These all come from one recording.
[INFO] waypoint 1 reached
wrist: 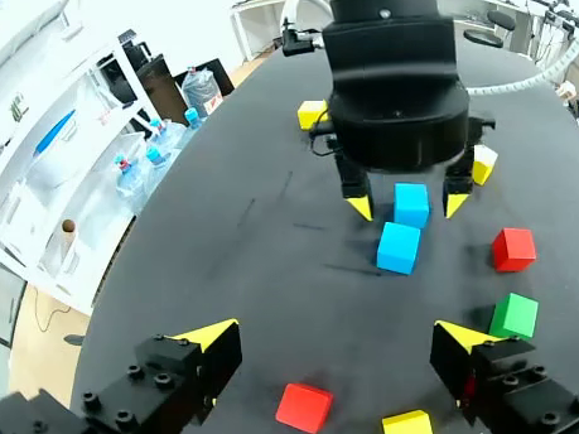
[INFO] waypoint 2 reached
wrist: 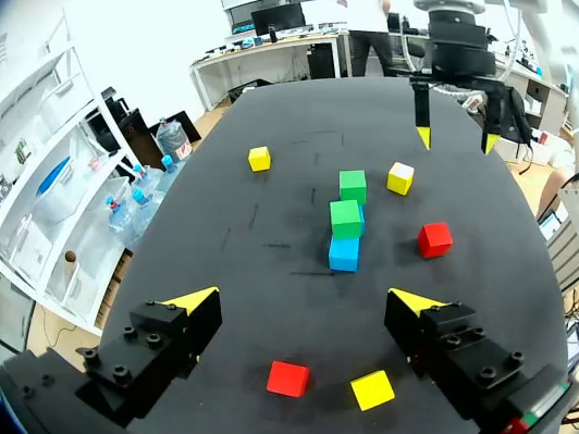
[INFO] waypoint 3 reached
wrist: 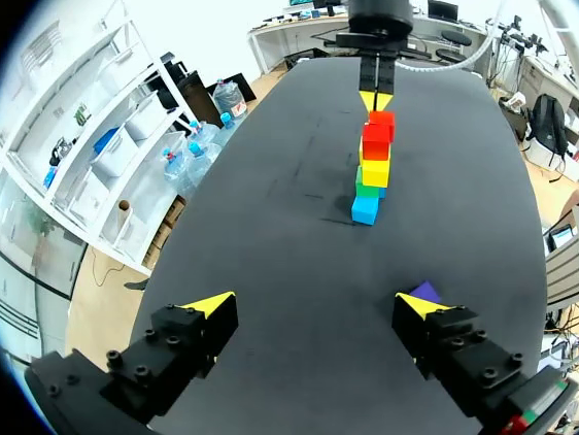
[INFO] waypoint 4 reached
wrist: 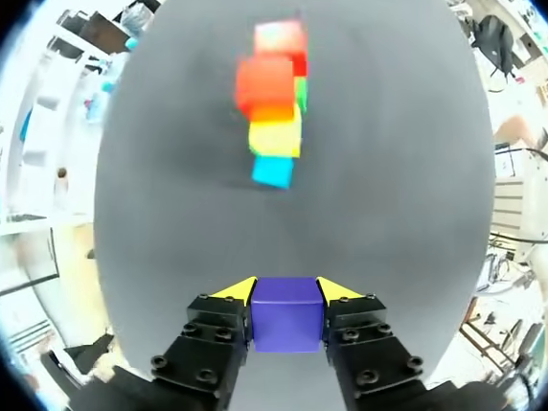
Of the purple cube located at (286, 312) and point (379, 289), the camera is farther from point (379, 289).
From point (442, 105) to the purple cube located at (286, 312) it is 30cm.
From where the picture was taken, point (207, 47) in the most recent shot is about 22cm away.
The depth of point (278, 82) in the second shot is 304cm.
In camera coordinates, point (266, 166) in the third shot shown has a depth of 41cm.
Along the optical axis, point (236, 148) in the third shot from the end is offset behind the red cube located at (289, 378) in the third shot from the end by 31cm.
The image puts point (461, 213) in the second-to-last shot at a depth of 25cm.
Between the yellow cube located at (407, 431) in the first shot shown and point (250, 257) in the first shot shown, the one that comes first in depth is the yellow cube located at (407, 431) in the first shot shown.
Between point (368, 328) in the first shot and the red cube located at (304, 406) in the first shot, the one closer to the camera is the red cube located at (304, 406) in the first shot.
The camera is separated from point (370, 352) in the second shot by 19cm.
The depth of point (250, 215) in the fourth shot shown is 22cm.
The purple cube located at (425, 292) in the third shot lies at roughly 19cm from the camera.
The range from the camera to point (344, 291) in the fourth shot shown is 9cm.
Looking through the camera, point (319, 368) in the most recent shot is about 22cm away.
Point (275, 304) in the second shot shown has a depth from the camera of 24cm.
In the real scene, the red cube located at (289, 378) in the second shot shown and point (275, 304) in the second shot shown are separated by 9cm, point to point.
